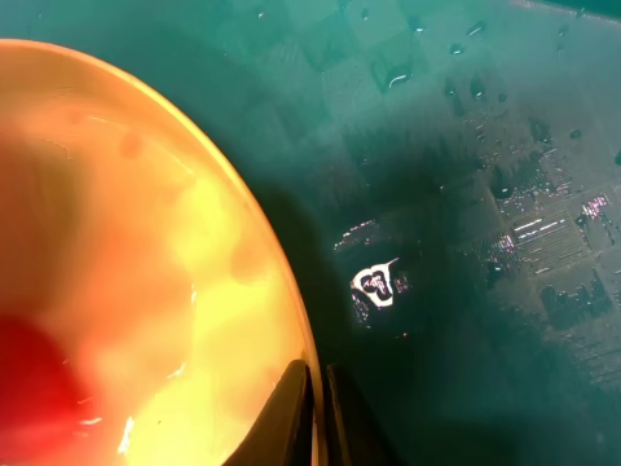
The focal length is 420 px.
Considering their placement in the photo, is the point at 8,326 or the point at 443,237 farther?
the point at 8,326

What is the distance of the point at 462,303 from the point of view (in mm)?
93

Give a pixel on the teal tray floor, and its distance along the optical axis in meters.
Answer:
[541, 220], 0.088 meters

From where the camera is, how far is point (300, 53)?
10.4 centimetres

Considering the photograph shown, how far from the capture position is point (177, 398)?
11.2 cm

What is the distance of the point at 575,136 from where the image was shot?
0.09 meters

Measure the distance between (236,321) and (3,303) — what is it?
7.7 cm

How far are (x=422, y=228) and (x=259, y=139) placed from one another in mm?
46

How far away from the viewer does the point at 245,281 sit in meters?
0.10

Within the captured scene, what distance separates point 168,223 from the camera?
0.11m

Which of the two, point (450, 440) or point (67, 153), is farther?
point (67, 153)

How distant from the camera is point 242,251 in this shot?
0.343 feet

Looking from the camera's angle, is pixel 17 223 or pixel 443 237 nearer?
pixel 443 237

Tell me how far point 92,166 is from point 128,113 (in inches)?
0.74

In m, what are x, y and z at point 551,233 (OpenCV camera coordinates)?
(0.051, 0.000, 0.087)

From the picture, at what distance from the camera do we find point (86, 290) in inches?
4.71

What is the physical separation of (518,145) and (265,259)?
0.205 feet

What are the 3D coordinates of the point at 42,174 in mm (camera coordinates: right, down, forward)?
(-78, -17, 122)
